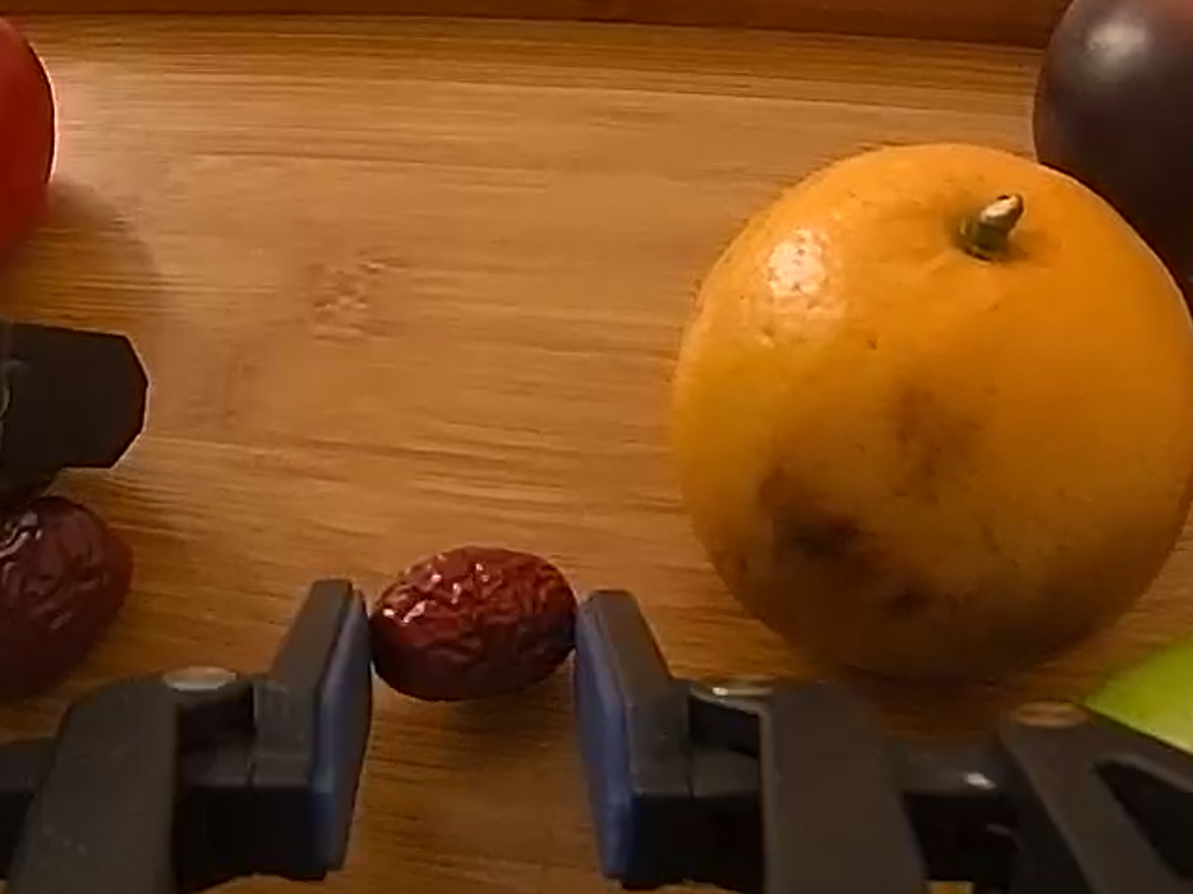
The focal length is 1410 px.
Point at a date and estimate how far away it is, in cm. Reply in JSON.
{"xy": [475, 623], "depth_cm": 15.7}
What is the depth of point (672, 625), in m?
0.181
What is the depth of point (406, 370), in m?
0.217
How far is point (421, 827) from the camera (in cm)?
16.6
